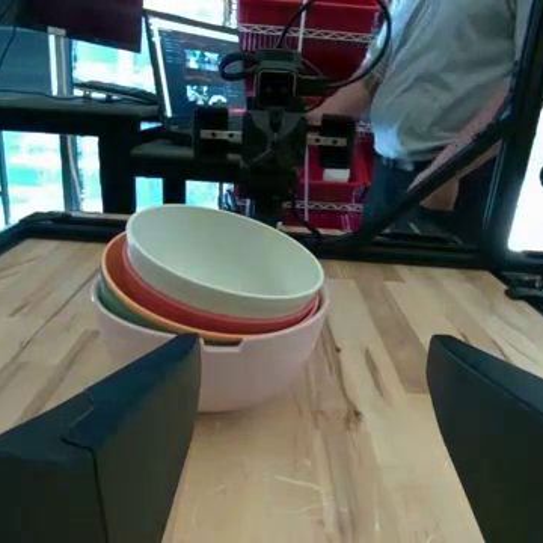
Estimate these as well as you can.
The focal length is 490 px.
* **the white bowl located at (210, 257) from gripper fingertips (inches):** 12
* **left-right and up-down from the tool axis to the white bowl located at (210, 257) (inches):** 2 to the left / 3 down
